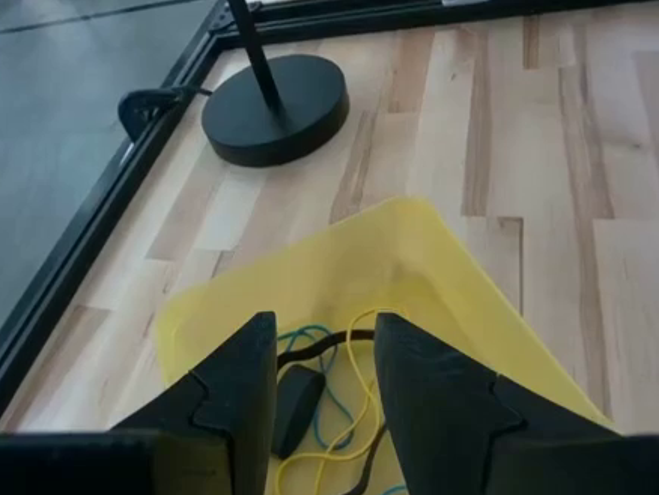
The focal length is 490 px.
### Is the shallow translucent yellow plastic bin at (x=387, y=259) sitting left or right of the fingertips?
right

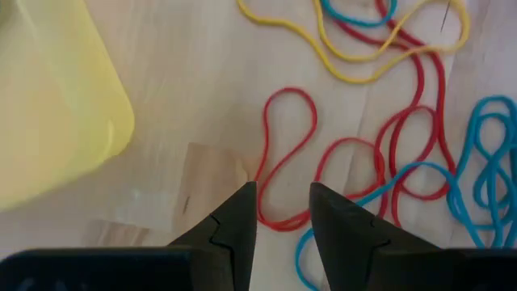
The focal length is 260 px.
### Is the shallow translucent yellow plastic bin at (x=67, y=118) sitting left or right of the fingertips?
left

